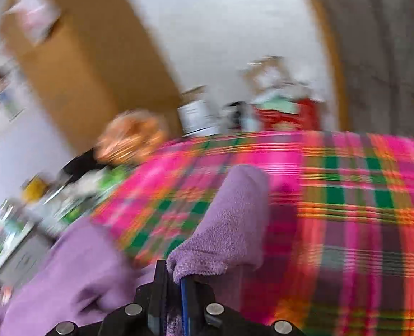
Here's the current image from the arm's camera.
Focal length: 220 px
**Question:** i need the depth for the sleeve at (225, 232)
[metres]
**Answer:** I'd estimate 0.133 m.

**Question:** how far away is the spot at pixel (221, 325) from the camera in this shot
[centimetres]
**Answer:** Maybe 6.3 cm.

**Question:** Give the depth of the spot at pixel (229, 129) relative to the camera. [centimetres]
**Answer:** That's 138.7 cm.

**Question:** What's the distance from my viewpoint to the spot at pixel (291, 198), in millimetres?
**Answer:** Roughly 265 mm.

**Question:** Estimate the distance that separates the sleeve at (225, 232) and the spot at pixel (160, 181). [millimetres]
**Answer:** Around 308 mm.

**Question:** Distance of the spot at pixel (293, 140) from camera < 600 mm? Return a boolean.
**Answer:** true

